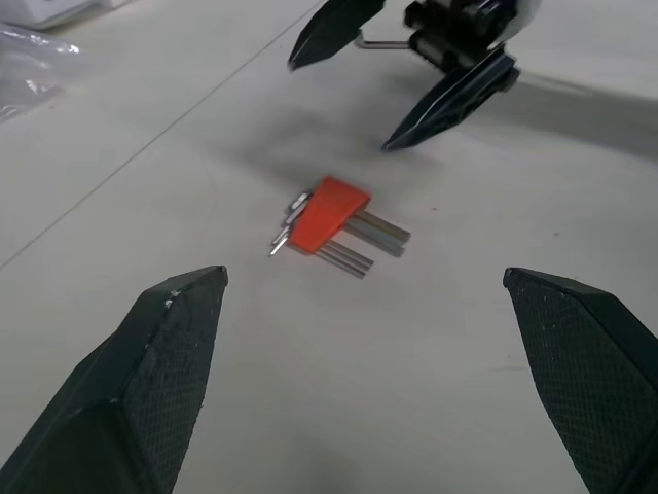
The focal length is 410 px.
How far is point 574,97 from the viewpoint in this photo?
0.983 feet

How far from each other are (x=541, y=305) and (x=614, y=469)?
32 millimetres

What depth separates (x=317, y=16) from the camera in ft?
0.720

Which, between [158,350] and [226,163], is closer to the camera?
[158,350]

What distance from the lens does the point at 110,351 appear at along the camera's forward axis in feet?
0.203

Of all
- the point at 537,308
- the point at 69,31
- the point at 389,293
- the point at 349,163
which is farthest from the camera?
the point at 69,31

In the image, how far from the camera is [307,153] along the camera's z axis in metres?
0.262

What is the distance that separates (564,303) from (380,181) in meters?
0.179

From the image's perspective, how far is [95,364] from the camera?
0.197ft

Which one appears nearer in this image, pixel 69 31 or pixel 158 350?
pixel 158 350

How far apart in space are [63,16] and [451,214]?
0.374 meters

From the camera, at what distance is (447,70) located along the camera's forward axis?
0.778ft

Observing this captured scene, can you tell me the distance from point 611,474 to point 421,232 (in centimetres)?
16.7

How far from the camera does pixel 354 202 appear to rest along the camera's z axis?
22.8cm

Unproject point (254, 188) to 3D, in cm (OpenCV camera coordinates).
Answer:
(-4.5, -3.7, 24.5)

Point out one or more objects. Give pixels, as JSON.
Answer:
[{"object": "thin grey rod", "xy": [382, 44]}]

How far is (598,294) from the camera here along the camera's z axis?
74 millimetres

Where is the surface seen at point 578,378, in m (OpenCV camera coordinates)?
(0.045, 0.024, 0.073)
